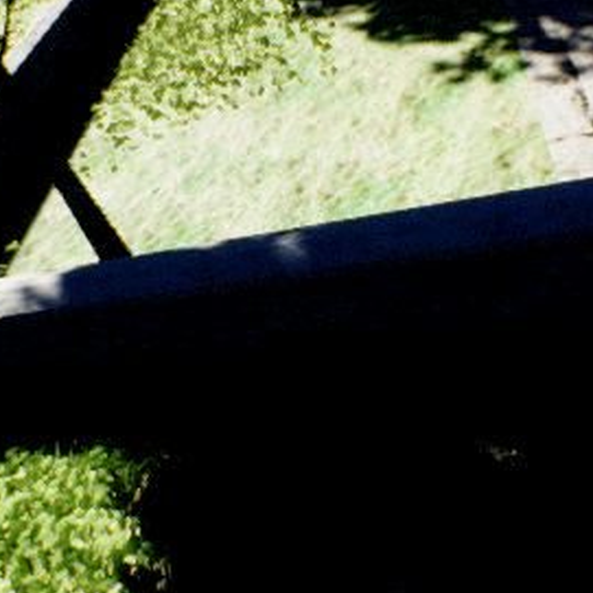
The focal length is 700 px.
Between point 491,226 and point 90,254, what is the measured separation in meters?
3.51

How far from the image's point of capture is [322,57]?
663cm

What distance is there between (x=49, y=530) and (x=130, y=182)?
337 cm

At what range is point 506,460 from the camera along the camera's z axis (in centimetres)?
346

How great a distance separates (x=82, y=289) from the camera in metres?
4.01

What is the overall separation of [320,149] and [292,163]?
0.26 meters

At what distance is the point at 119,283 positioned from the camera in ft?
12.9

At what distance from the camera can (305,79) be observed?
6.54 meters

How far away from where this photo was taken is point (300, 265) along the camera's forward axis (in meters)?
3.62

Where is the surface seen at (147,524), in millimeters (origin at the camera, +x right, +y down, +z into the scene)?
(-783, 1152, 3720)

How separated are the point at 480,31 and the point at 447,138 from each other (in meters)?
1.63

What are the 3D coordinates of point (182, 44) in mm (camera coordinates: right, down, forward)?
(-1386, -3074, 8116)

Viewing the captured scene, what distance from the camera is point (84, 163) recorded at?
22.6ft

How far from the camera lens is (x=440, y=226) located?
11.3 feet

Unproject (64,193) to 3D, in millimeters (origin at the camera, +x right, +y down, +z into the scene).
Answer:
(-1649, -747, 4798)

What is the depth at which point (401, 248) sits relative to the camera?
11.4ft
